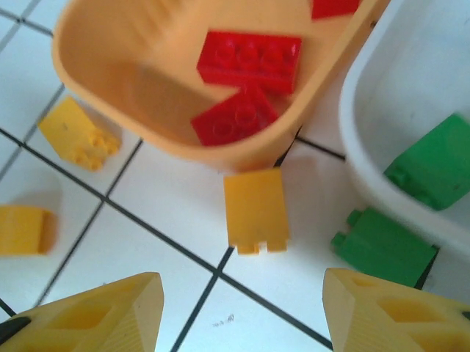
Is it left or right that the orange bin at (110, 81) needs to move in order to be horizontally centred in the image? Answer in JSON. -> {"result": "right"}
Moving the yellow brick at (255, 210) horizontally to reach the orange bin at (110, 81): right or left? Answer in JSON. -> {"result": "left"}
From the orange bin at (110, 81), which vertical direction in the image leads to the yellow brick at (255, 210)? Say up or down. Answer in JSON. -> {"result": "down"}
